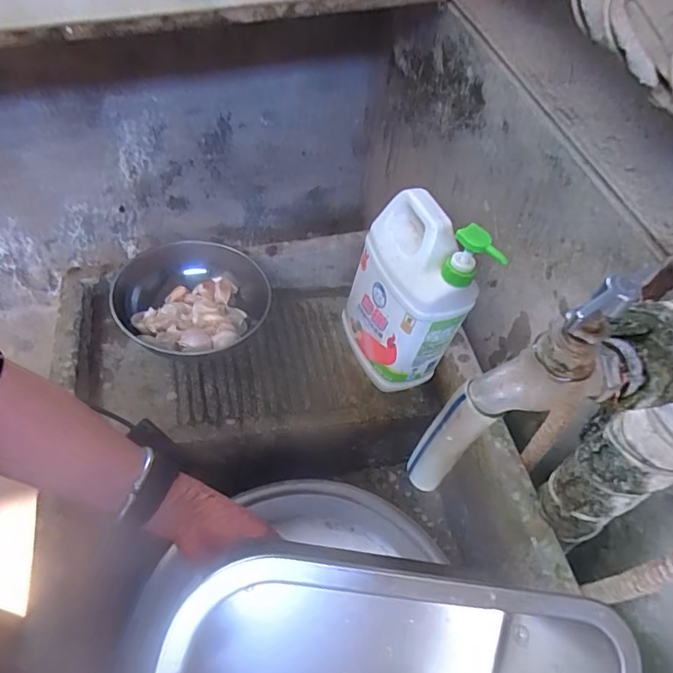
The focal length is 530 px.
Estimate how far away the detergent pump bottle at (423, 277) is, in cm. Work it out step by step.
Endpoints: (478, 225), (373, 385)
True span ≈ 22.0 cm
Span in pixels = √((478 - 373)² + (385 - 225)²) = 191 px
Distance = focal length · true span / span in pixels = 530 · 22.0 / 191 = 61.0 cm
